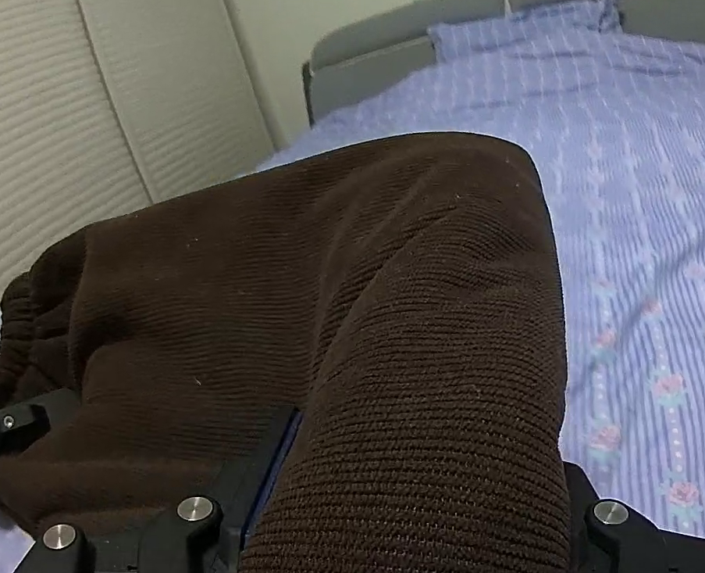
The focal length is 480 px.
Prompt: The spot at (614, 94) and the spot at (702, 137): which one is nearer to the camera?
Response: the spot at (702, 137)

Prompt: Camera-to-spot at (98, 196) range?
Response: 162.8 centimeters

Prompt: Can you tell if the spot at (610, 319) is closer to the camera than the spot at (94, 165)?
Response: yes

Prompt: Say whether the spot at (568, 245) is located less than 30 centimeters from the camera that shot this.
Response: no

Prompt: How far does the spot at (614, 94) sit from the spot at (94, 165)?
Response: 171.3 centimeters

